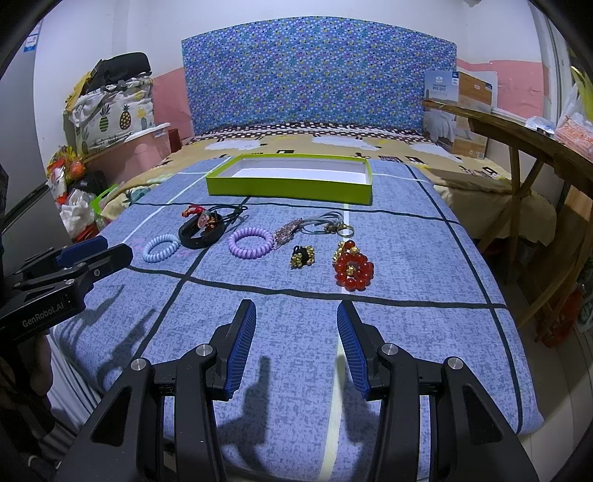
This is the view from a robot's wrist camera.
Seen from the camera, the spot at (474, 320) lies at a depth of 15.3 cm.
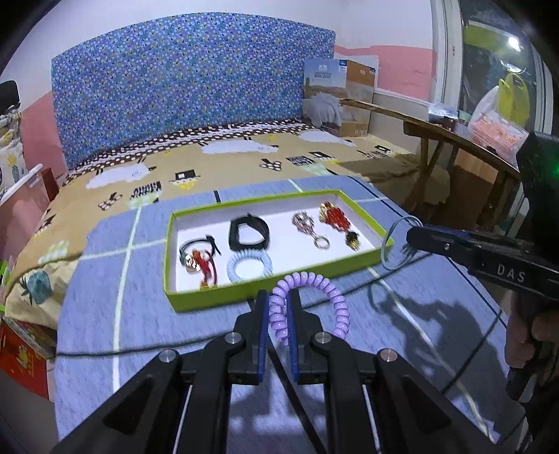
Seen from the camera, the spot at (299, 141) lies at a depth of 102.5 cm.
